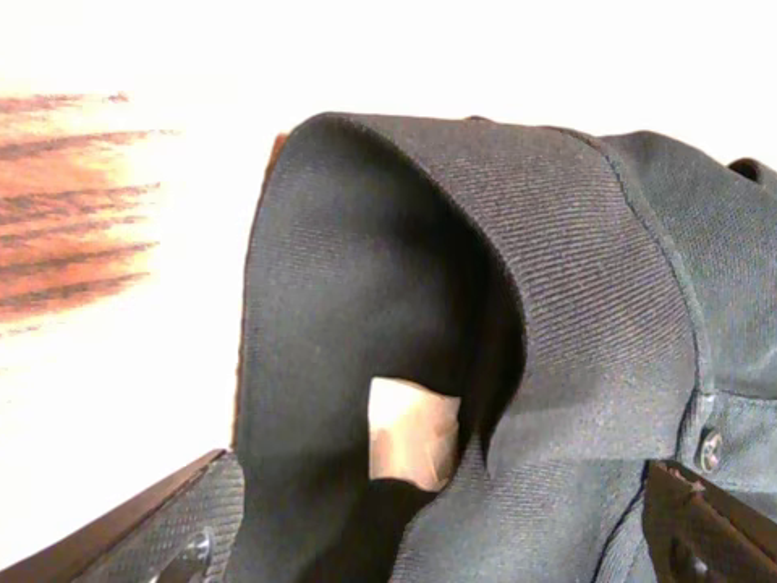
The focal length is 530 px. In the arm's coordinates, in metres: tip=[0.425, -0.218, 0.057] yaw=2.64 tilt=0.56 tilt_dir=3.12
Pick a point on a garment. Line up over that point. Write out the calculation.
Garment: pixel (604, 284)
Spot straight below the gripper: (337, 371)
Error right in the picture: about 0.040 m
Error up in the picture: about 0.032 m
Picture right, in the arm's axes = (cos(yaw), sin(yaw)) = (cos(2.64), sin(2.64)) = (-0.877, 0.481)
Picture up, in the arm's axes = (-sin(yaw), cos(yaw)) = (-0.481, -0.877)
Move = error right * picture right + error up * picture up = 0.040 * (-0.877, 0.481) + 0.032 * (-0.481, -0.877) = (-0.050, -0.009) m
Goal = tip + move = (0.425, -0.218) + (-0.050, -0.009) = (0.375, -0.227) m
Length of the move = sqrt((-0.050)^2 + (-0.009)^2) = 0.051 m
Lined up to begin with (within 0.02 m)? 0.051 >= 0.02, so no
